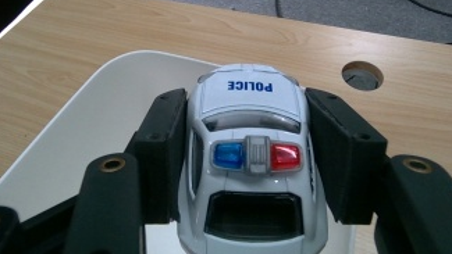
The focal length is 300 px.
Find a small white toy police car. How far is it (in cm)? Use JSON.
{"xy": [253, 204], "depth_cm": 7.7}
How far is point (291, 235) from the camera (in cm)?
7.3
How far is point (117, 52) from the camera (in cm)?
44.6
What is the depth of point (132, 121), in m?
0.261
